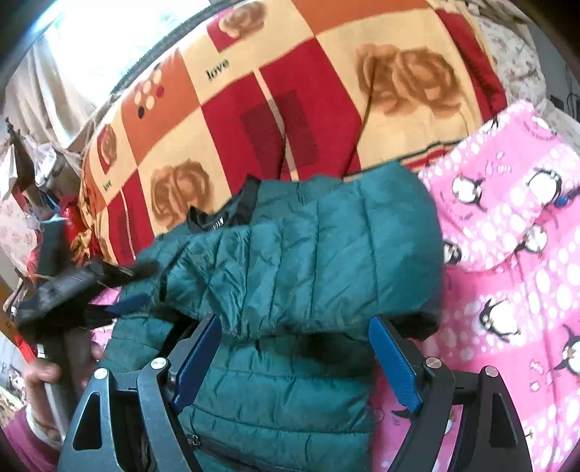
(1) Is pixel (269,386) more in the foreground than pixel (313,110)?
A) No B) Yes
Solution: B
